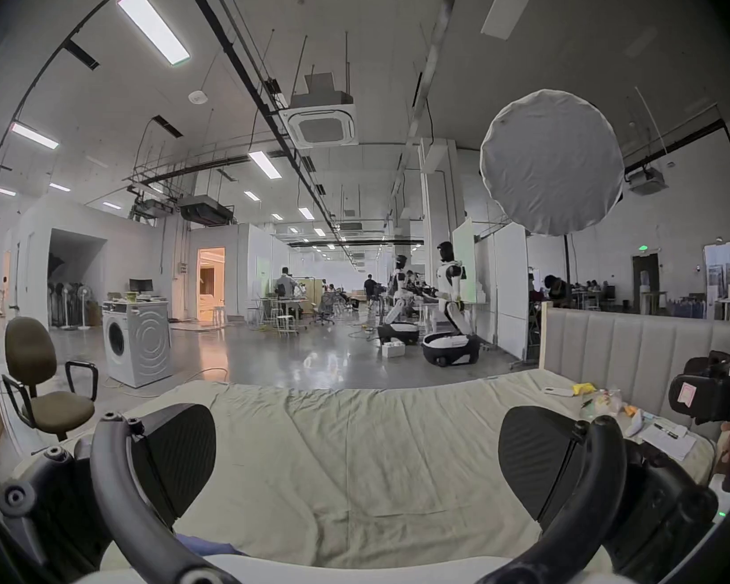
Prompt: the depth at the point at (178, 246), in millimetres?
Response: 6208

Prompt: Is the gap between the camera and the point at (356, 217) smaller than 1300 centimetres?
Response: Yes.

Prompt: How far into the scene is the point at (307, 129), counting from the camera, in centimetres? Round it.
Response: 309

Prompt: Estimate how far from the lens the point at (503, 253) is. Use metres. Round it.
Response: 3.22

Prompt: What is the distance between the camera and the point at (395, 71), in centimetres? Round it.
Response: 371

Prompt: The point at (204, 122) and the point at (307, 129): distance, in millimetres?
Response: 3912

